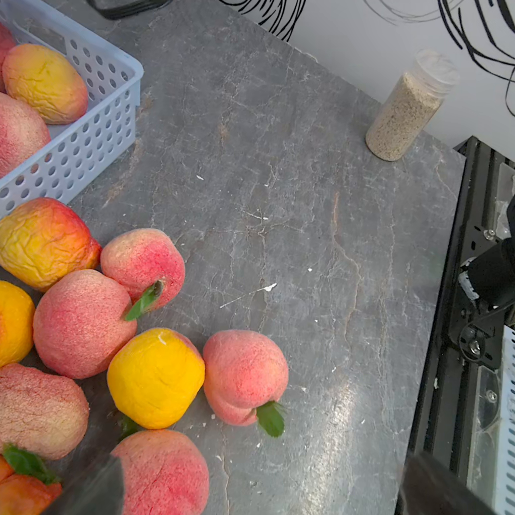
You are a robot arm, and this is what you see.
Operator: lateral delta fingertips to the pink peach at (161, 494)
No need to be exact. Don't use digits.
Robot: left fifty-nine millimetres
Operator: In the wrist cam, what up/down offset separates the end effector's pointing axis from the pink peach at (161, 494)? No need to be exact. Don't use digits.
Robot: down one hundred eight millimetres
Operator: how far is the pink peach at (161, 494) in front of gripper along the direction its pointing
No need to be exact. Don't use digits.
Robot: sixty-one millimetres
